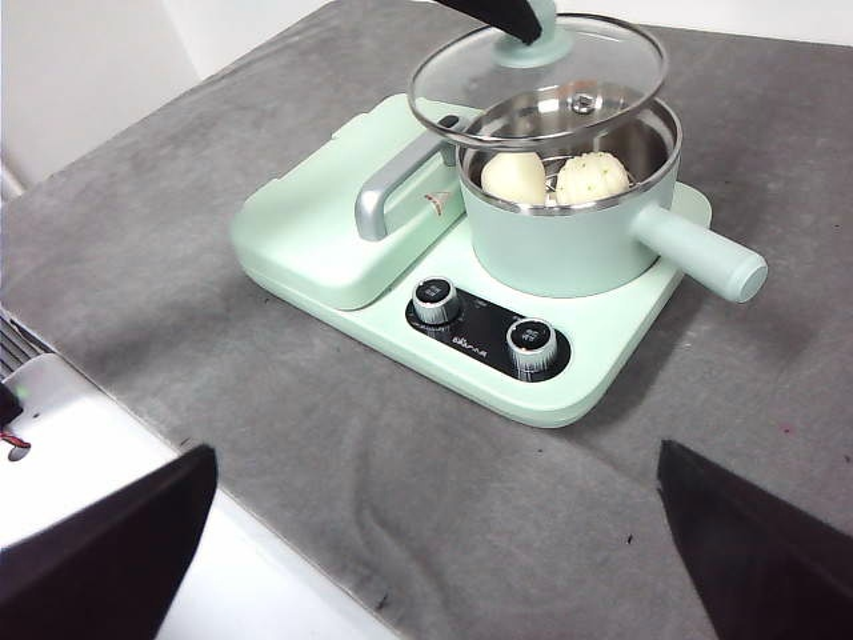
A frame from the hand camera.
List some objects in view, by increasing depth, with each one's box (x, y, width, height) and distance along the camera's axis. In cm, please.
light green pot: [457, 100, 311, 203], 40.6 cm
light green electric cooker: [231, 0, 535, 428], 47.7 cm

